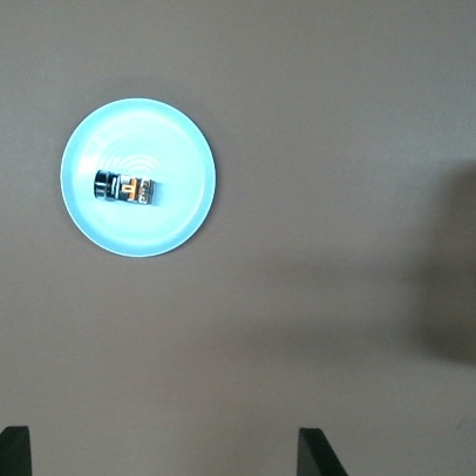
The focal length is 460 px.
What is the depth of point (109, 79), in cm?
53.9
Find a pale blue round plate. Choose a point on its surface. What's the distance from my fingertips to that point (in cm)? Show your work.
Where the fingertips would meet: at (164, 453), depth ≈ 16.4 cm
Pale blue round plate: at (143, 138), depth ≈ 54.5 cm
Forward = object depth - fingertip depth = 54.5 - 16.4 = 38.1 cm
Right of the fingertips ≈ -4.8 cm
Down from the fingertips ≈ -23.4 cm
Distance = √(forward² + right² + down²) = √(38.1² + (-4.8)² + (-23.4)²) = 45.0 cm
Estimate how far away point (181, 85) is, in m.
0.54
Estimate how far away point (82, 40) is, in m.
0.53
